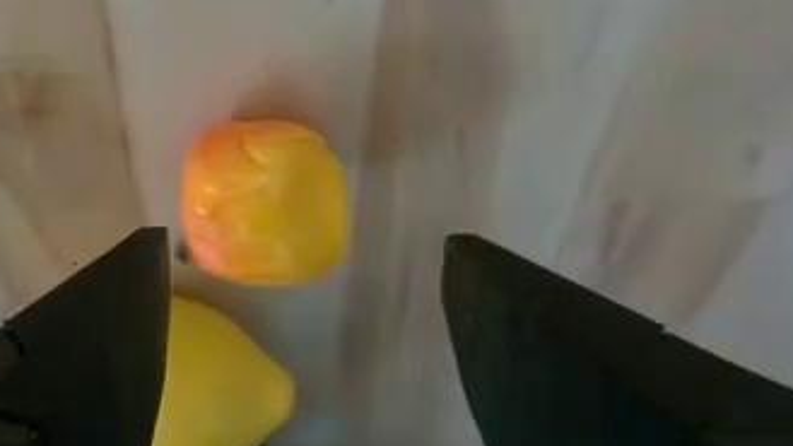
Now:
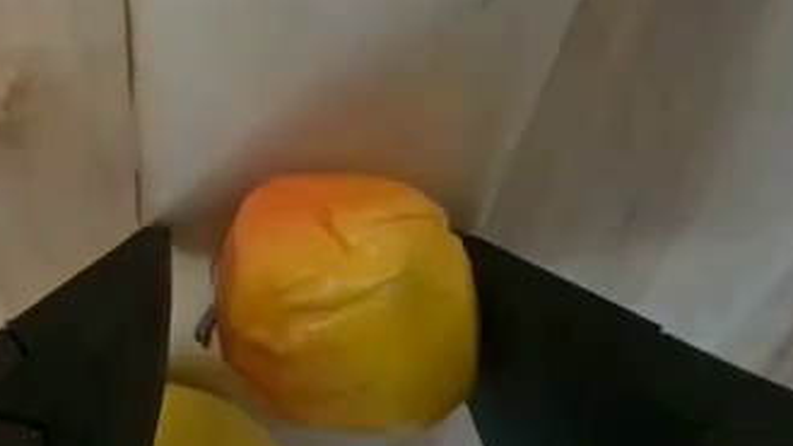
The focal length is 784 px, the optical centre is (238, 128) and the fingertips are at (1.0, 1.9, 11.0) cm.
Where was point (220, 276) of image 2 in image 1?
[181, 199]
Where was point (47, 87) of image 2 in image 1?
[58, 79]
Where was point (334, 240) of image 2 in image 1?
[245, 157]
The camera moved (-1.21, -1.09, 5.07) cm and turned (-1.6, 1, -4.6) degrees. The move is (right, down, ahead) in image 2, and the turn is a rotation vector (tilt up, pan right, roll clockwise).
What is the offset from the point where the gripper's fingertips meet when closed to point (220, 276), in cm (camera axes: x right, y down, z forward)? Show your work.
Same point in image 1: (181, 199)
Lens distortion: small
With the camera's turn undone = (181, 199) rotated by (1.6, -1, 4.6) degrees = (163, 172)
Parallax in y = 172 - 276 = -104 px
Pixels from centre = 172 - 128 = 44 px
Depth = (focal length * move down - pixels from centre * move ahead) / parallax = (784 * (-1.09) - 44 * 5.07) / (-104) = (-854.56 - 223.08) / (-104) = -1077.64 / (-104) = 10.4 cm
Right of the camera = (x - centre x) * depth / focal length = (220 - 238) * 10.4 / 784 = -0.2 cm
Down from the camera = (y - centre y) * depth / focal length = (276 - 128) * 10.4 / 784 = 2.0 cm
Offset = (right, down, depth) - fingertips = (-0.2, 2.0, 10.4) - (1.0, 1.9, 11.0) = (-1.2, 0.1, -0.6) cm
Would the fingertips close on that exact spot? yes
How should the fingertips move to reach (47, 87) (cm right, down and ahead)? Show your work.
Same point in image 1: (58, 79)
Lens distortion: small
With the camera's turn undone = (58, 79) rotated by (1.6, -1, 4.6) degrees = (49, 42)
Parallax in y = 42 - 87 = -45 px
Pixels from centre = 42 - 128 = -86 px
Depth = (focal length * move down - pixels from centre * move ahead) / parallax = (784 * (-1.09) - (-86) * 5.07) / (-45) = (-854.56 - (-436.02)) / (-45) = -418.54 / (-45) = 9.3 cm
Right of the camera = (x - centre x) * depth / focal length = (47 - 238) * 9.3 / 784 = -2.3 cm
Down from the camera = (y - centre y) * depth / focal length = (87 - 128) * 9.3 / 784 = -0.5 cm
Offset = (right, down, depth) - fingertips = (-2.3, -0.5, 9.3) - (1.0, 1.9, 11.0) = (-3.3, -2.4, -1.7) cm
Would the fingertips close on that exact spot? no
